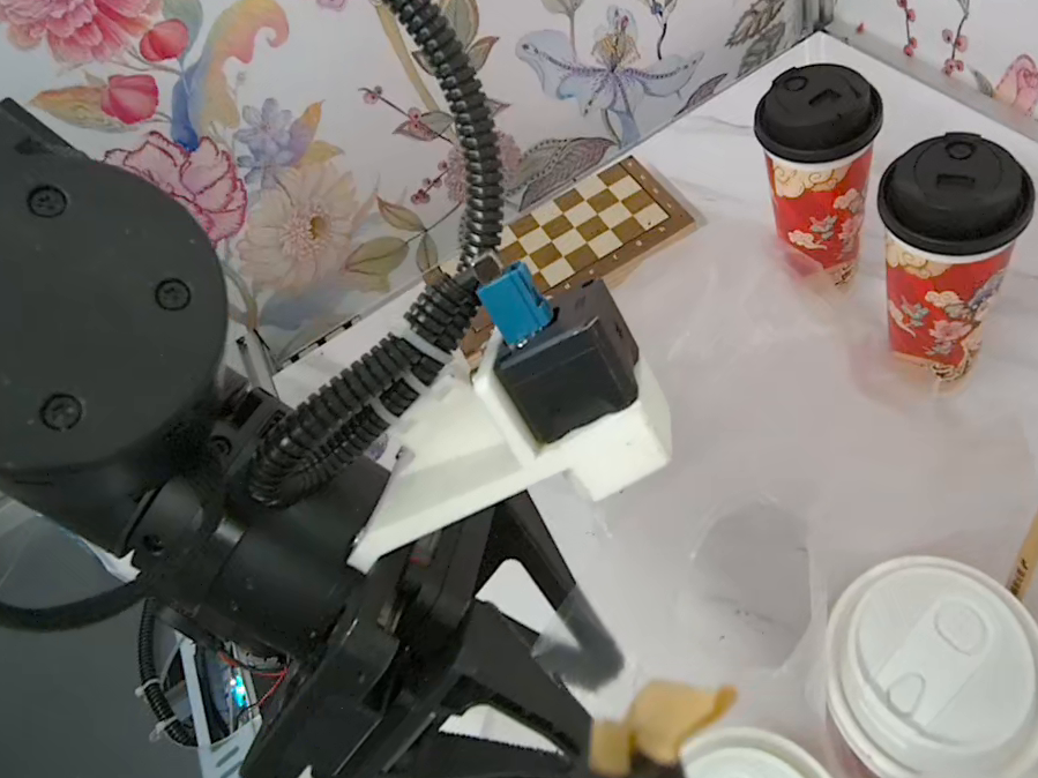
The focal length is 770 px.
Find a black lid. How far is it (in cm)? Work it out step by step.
Position in the image: (815, 111)
Endpoints: (755, 113), (882, 113)
Span in the image = 882 - 755 = 127 px
Actual span: about 8.7 cm
Distance = focal length * actual span / span in the image = 770 * 8.7 / 127 = 52.7 cm
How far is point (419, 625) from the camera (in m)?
0.204
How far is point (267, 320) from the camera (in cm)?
80.0
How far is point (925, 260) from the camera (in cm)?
47.3
